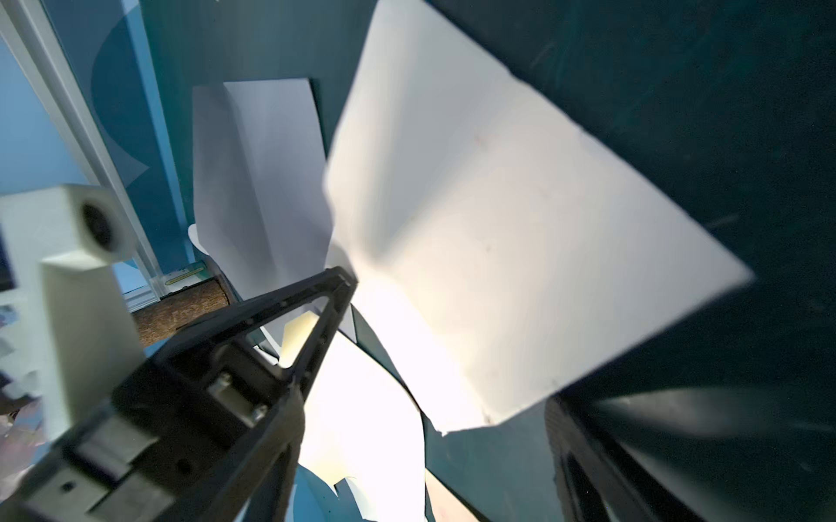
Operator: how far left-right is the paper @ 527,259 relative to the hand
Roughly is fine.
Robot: About 3 cm to the right, I think.
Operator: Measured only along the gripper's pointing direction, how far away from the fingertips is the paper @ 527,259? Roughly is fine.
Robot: Roughly 1 cm.
